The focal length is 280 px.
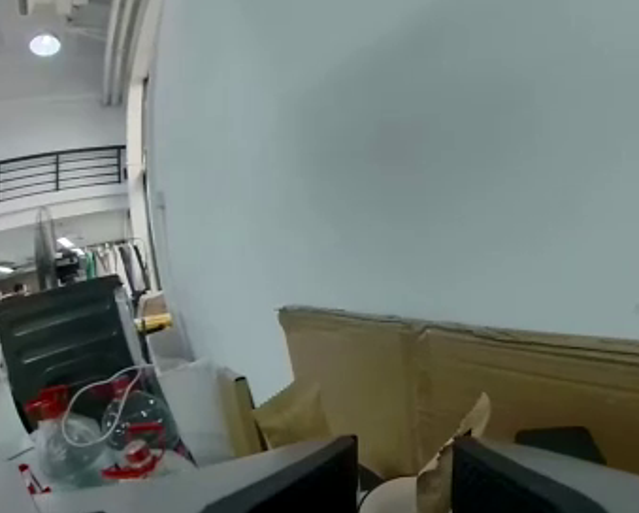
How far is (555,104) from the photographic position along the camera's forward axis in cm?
15.1

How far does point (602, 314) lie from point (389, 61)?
30.5cm

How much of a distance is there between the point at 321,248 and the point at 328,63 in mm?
233

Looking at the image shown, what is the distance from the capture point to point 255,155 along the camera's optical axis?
49.2 centimetres

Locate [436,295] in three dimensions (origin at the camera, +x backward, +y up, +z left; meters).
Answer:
(-0.253, -0.036, -0.110)

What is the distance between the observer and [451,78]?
21.5 centimetres

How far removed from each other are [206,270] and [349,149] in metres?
0.606

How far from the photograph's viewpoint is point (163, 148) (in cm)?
103.3

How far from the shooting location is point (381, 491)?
0.558 feet

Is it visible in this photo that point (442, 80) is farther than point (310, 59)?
No

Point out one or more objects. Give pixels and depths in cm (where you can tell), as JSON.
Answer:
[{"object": "white wall", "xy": [466, 129], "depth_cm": 21.0}, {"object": "brown cardboard sheet", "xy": [598, 383], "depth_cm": 12.1}, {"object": "brown-paper-wrapped toothbrush", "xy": [436, 496]}]

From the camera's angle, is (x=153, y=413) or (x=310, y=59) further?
(x=153, y=413)

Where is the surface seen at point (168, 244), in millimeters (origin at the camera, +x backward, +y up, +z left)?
(-1127, 55, 588)

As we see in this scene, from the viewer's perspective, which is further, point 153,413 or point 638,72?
point 153,413

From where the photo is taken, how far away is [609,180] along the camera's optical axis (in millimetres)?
127

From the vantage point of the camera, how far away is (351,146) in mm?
318

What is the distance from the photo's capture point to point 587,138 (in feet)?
0.448

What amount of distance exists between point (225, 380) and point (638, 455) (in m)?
0.936
